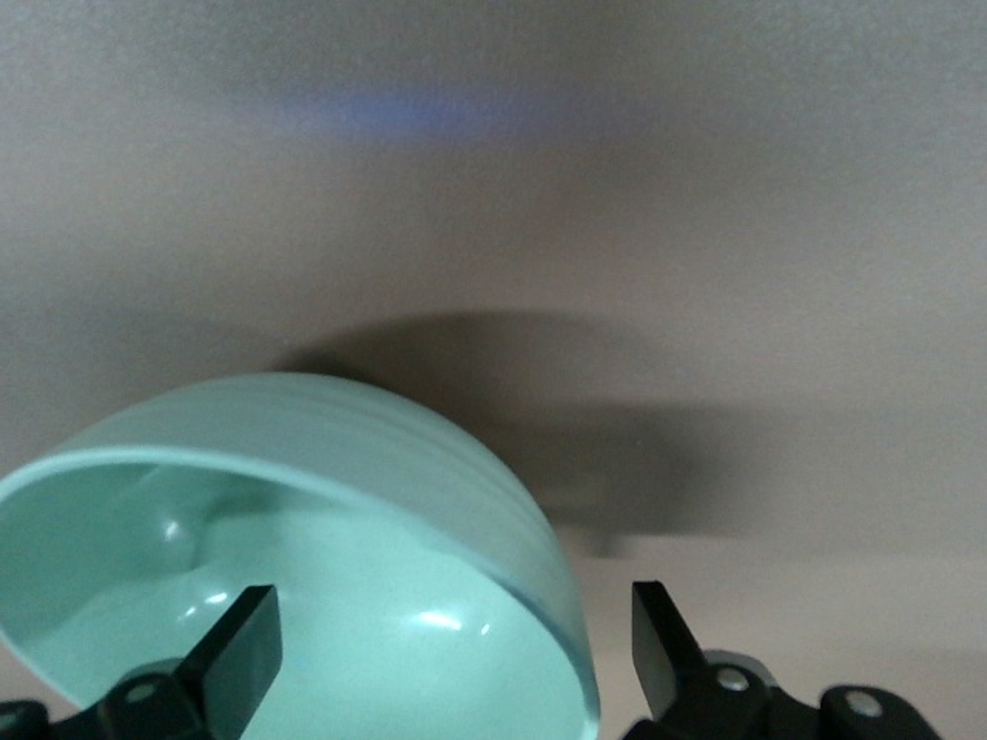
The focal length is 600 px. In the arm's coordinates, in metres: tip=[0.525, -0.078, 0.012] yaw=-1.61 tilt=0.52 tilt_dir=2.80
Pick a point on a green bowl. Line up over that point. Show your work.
Green bowl: pixel (412, 558)
Where the gripper would land: (464, 562)
Error right in the picture ≈ -0.017 m
Error up in the picture ≈ -0.006 m
Picture right, in the arm's axes = (cos(yaw), sin(yaw)) = (cos(-1.61), sin(-1.61)) = (-0.039, -0.999)
Picture up, in the arm's axes = (-sin(yaw), cos(yaw)) = (0.999, -0.039)
Move = error right * picture right + error up * picture up = -0.017 * (-0.039, -0.999) + (-0.006) * (0.999, -0.039) = (-0.005, 0.017) m
New position = tip + move = (0.525, -0.078) + (-0.005, 0.017) = (0.520, -0.061) m
Length of the move = sqrt((-0.005)^2 + 0.017^2) = 0.018 m
Already lined up (within 0.02 m)? 0.018 < 0.02, so yes
